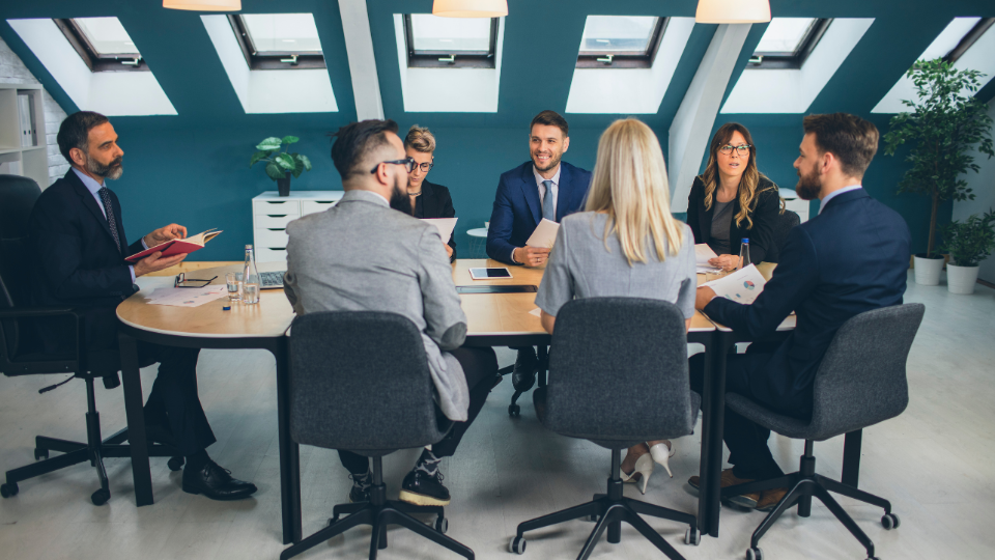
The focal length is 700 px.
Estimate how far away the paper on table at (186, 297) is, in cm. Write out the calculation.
Edges: (145, 298), (227, 293)
Actual span ≈ 32.3 cm
Span in pixels = √((227 - 145)² + (298 - 293)²) = 82 px
Depth = focal length × actual span / span in pixels = 700 × 32.3 / 82 = 275.7 cm
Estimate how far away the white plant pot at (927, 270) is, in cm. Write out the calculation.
Edges: (929, 257), (929, 285)
Actual span ≈ 24.8 cm
Span in pixels = 285 - 257 = 28 px
Depth = focal length × actual span / span in pixels = 700 × 24.8 / 28 = 620.0 cm
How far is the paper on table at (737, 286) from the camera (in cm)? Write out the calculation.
Edges: (700, 285), (753, 264)
Actual span ≈ 21.0 cm
Span in pixels = √((753 - 700)² + (285 - 264)²) = 57 px
Depth = focal length × actual span / span in pixels = 700 × 21.0 / 57 = 257.9 cm
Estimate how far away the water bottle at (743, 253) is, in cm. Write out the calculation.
Edges: (747, 237), (744, 267)
Actual span ≈ 12.5 cm
Span in pixels = √((747 - 744)² + (267 - 237)²) = 30 px
Depth = focal length × actual span / span in pixels = 700 × 12.5 / 30 = 291.7 cm
